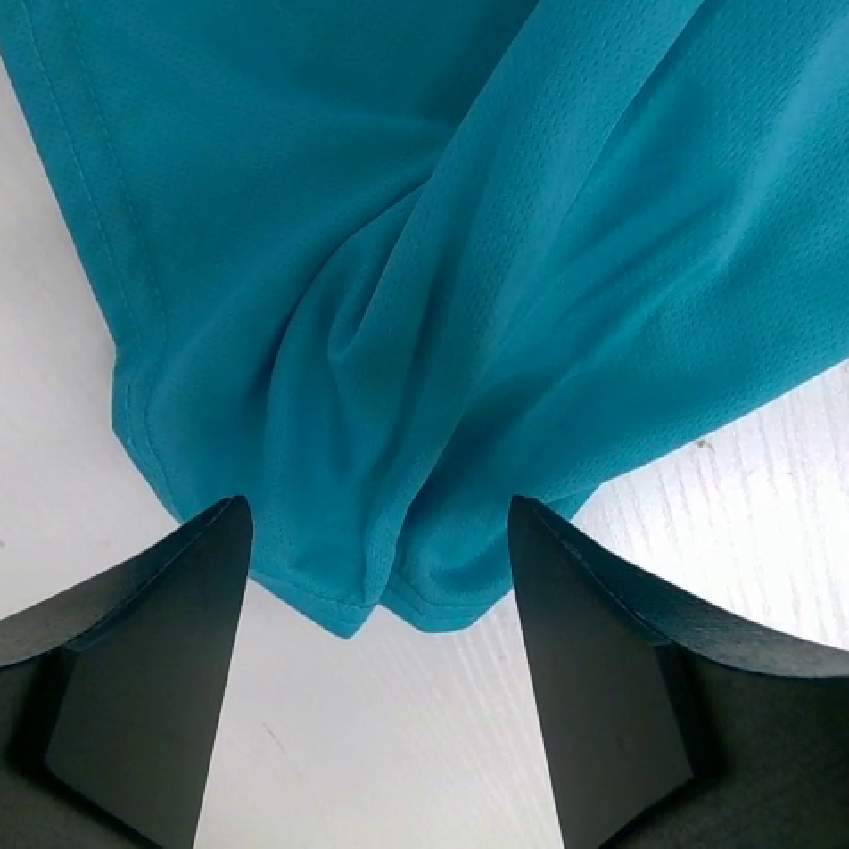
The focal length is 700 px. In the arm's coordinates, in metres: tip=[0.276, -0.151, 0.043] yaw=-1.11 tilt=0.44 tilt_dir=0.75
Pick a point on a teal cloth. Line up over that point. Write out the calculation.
Teal cloth: pixel (434, 255)
Spot straight below the gripper: (383, 483)
Error right in the picture: about 0.010 m
Error up in the picture: about 0.054 m
Picture right, in the arm's axes = (cos(yaw), sin(yaw)) = (cos(-1.11), sin(-1.11)) = (0.445, -0.896)
Picture up, in the arm's axes = (-sin(yaw), cos(yaw)) = (0.896, 0.445)
Move = error right * picture right + error up * picture up = 0.010 * (0.445, -0.896) + 0.054 * (0.896, 0.445) = (0.053, 0.015) m
Goal = tip + move = (0.276, -0.151) + (0.053, 0.015) = (0.329, -0.136) m
Distance to move = sqrt(0.053^2 + 0.015^2) = 0.055 m
Lined up before moving (within 0.02 m)? 0.055 >= 0.02, so no
